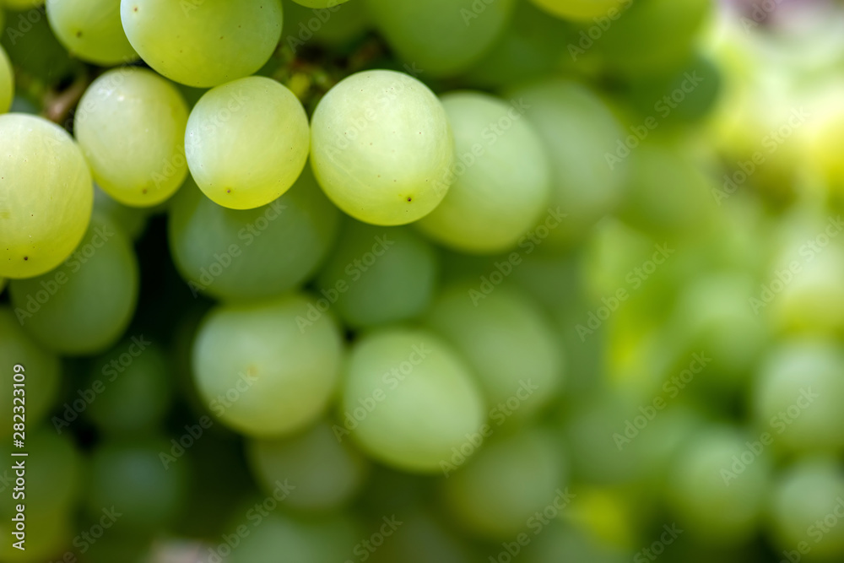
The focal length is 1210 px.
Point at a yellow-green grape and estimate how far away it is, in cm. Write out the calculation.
Location: (575, 154)
Edge pixels: (559, 79), (590, 226)
Size in pixels = sqrt((590 - 559)**2 + (226 - 79)**2) = 150 px
Real size ~ 1.8 cm
Distance from the camera = focal length * real size / size in pixels = 1210 * 1.8 / 150 = 14.5 cm
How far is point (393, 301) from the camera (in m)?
0.13
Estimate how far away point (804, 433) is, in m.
0.16
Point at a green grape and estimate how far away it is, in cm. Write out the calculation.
Location: (251, 240)
Edge pixels: (171, 251), (337, 230)
Size in pixels = sqrt((337 - 171)**2 + (251 - 230)**2) = 167 px
Real size ~ 1.7 cm
Distance from the camera = focal length * real size / size in pixels = 1210 * 1.7 / 167 = 12.3 cm
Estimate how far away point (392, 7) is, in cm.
12.8
